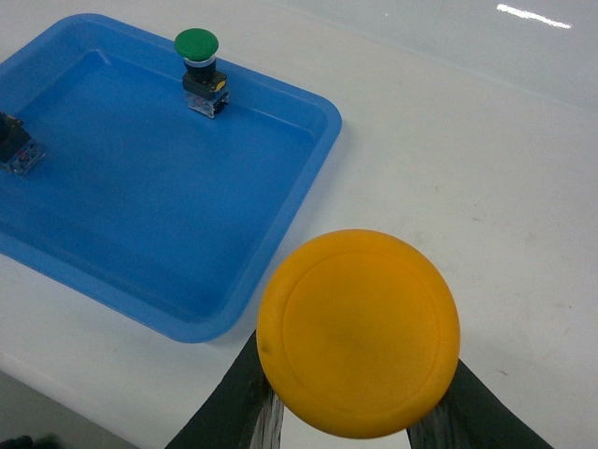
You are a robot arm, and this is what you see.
I'm trying to tell which is farther from the camera, the spot at pixel (433, 207) or the spot at pixel (348, 62). -> the spot at pixel (348, 62)
Where along the depth axis is the spot at pixel (570, 277), counting from the camera? -> 337 mm
Could you tell me how far apart the spot at pixel (570, 277) and the spot at pixel (124, 88) really are? -> 483 mm
